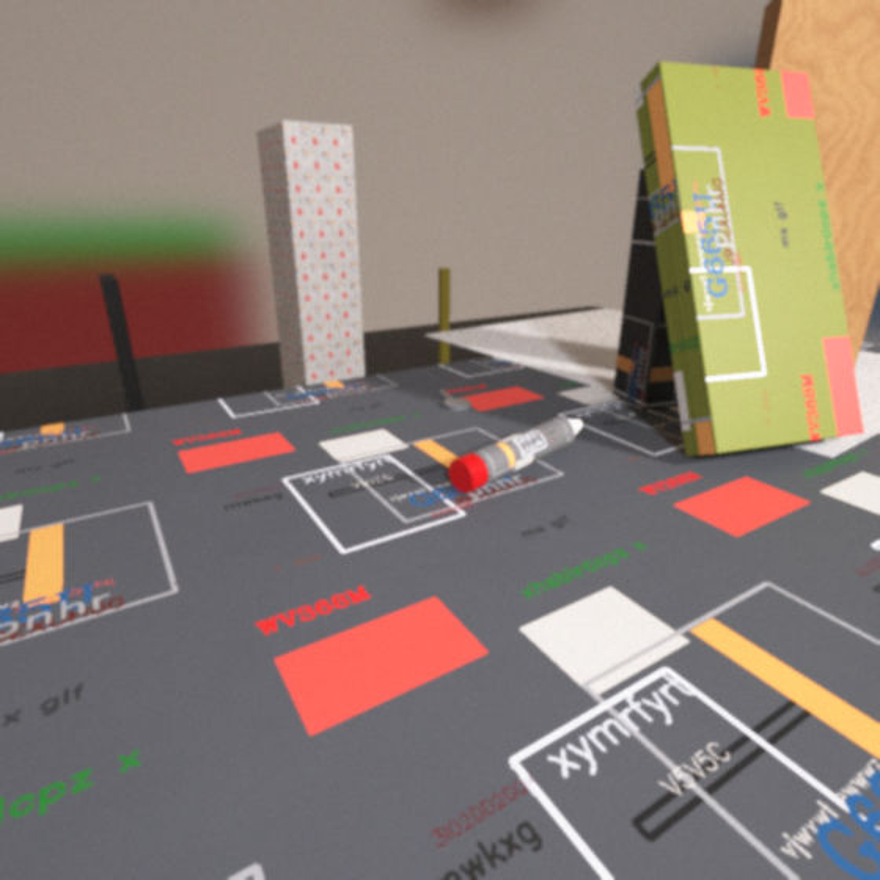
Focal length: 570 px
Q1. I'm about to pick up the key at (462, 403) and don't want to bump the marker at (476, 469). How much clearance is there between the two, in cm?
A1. 8

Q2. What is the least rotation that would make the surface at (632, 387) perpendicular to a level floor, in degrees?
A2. 0

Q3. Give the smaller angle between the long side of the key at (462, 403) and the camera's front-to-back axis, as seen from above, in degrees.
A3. 20

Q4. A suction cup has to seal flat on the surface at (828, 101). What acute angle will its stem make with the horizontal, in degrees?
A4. 0

